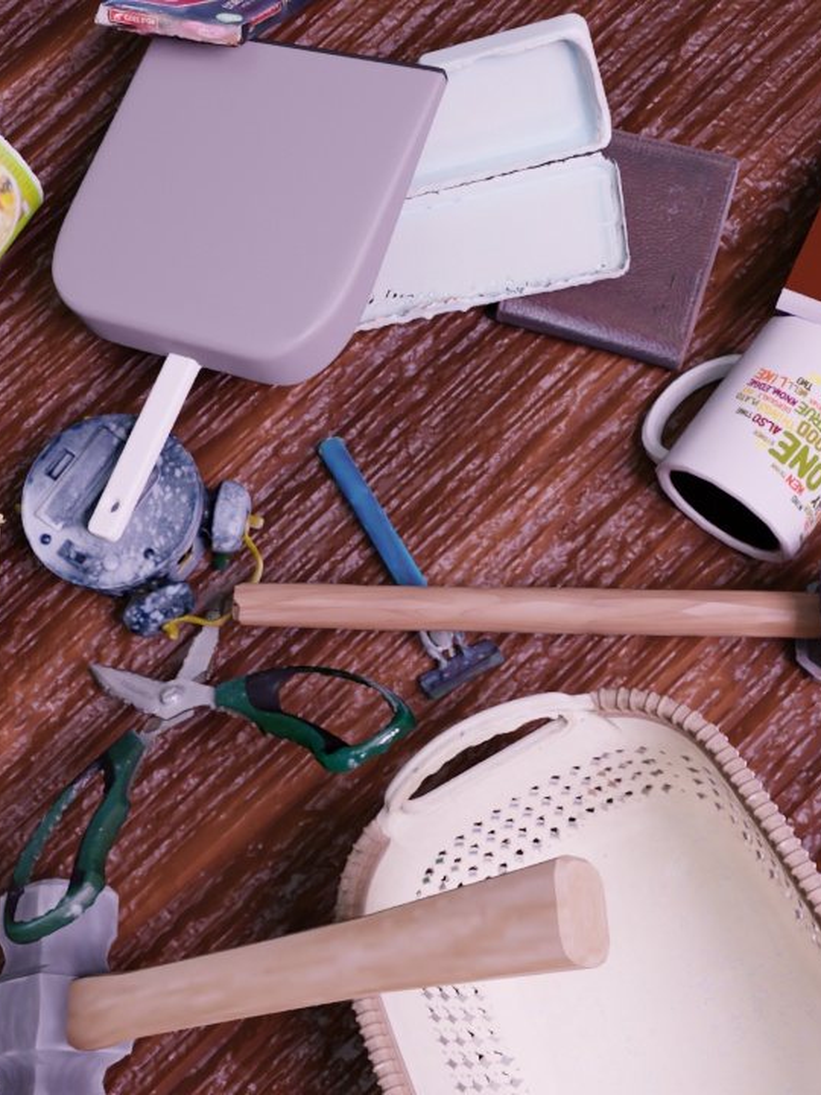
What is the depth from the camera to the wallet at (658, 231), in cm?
71.5
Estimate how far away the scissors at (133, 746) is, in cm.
61.7
